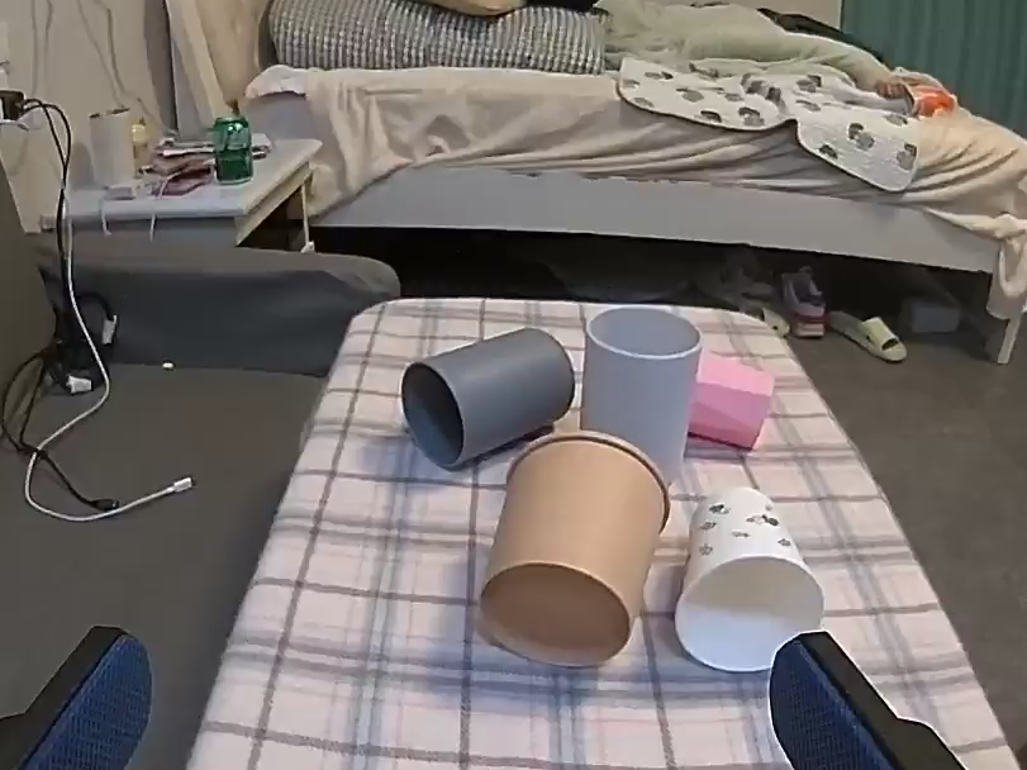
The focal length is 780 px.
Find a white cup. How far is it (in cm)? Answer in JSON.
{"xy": [745, 578], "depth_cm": 33.8}
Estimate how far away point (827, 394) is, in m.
1.59
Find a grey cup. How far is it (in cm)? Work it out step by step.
Position in the image: (641, 393)
Edge pixels: (581, 380), (693, 400)
Span in pixels = √((693 - 581)² + (400 - 380)²) = 114 px
Actual span ≈ 6.8 cm
Distance = focal length × actual span / span in pixels = 780 × 6.8 / 114 = 46.5 cm
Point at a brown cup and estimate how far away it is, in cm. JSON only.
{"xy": [573, 550], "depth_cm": 33.6}
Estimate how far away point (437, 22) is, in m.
1.69
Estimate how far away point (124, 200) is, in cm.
121.9
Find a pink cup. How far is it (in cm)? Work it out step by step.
Position in the image: (728, 400)
Edge pixels: (723, 445), (740, 358)
Span in pixels = √((740 - 723)² + (445 - 358)²) = 89 px
Actual span ≈ 6.2 cm
Distance = focal length × actual span / span in pixels = 780 × 6.2 / 89 = 54.3 cm
